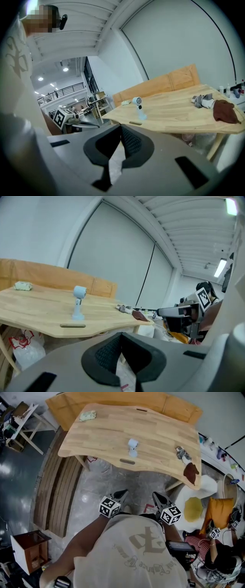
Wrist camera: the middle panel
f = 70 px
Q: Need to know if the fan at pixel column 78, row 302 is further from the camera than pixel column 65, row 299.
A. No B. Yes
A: A. No
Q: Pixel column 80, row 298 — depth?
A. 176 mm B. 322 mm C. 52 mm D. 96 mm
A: B. 322 mm
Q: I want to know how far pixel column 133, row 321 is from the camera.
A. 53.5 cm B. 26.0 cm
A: A. 53.5 cm
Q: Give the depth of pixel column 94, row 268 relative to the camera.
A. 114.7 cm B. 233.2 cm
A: A. 114.7 cm
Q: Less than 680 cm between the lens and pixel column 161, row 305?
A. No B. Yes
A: B. Yes
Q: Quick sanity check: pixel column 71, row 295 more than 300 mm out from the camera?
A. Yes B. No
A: A. Yes
